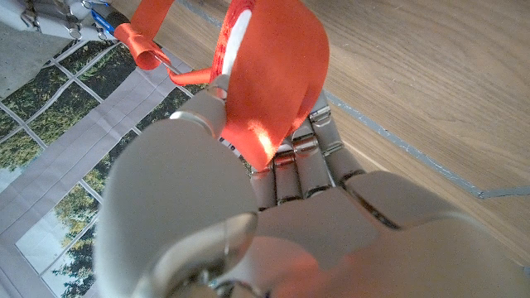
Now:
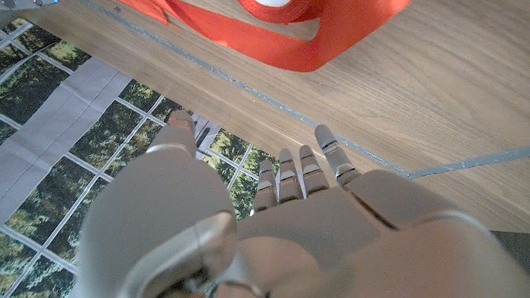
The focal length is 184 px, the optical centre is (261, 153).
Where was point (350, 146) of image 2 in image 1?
[411, 153]
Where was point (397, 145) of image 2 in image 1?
[472, 155]
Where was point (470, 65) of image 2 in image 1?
out of view
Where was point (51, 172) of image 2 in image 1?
[121, 142]
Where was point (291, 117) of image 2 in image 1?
[348, 115]
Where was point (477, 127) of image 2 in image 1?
out of view
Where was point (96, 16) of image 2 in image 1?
[179, 10]
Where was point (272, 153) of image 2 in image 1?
hidden
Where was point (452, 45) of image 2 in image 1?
out of view
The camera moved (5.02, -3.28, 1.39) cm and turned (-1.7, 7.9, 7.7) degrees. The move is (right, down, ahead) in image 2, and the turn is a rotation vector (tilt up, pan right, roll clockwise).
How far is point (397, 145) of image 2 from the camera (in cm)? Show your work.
Match in image 1: (472, 155)
Lens distortion: small
Without the rotation = (472, 155) rotated by (1.7, -7.9, -7.7) degrees = (420, 126)
Disparity in x = 420 - 397 = 23 px
Pixels from centre = 420 - 261 = 159 px
Depth = (focal length * move right - pixels from centre * move ahead) / disparity = (184 * 5.02 - 159 * 1.39) / 23 = (923.68 - 221.01) / 23 = 702.67 / 23 = 30.6 cm
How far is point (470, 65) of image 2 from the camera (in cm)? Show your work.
Match in image 1: out of view, so can't triangulate
Estimated depth ~ 17.3 cm
